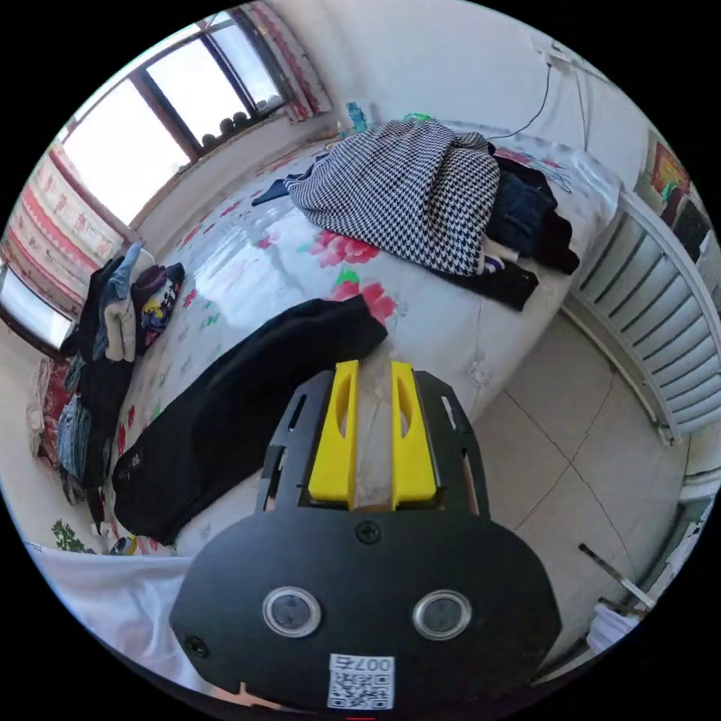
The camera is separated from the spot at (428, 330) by 249 millimetres.
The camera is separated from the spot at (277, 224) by 505 millimetres.
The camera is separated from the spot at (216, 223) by 775 millimetres.
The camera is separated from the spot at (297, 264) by 385 millimetres.
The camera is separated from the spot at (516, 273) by 222 millimetres.
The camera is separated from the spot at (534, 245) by 211 millimetres.
